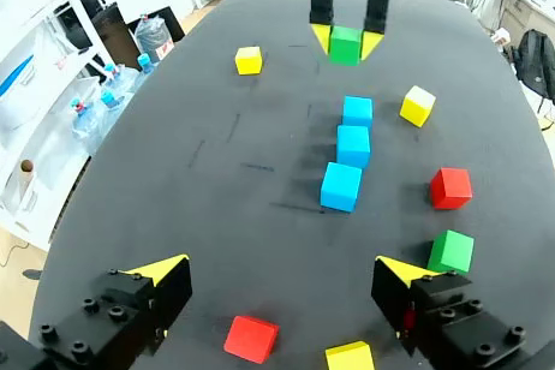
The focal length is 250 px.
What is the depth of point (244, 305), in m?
0.19
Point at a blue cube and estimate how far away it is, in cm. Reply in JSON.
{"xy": [339, 191], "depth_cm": 20.2}
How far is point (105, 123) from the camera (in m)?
0.97
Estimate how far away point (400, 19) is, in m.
0.41
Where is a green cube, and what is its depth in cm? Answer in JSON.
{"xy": [452, 249], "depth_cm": 16.0}
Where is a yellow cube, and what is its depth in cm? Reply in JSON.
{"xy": [350, 360], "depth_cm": 13.0}
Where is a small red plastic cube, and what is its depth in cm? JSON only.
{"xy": [251, 336], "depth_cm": 14.8}
